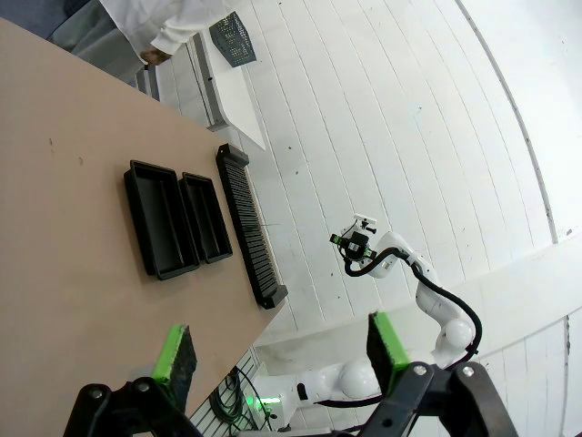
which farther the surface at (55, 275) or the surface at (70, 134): The surface at (70, 134).
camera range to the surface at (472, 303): 70.9 inches.
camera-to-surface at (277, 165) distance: 86.3 inches.
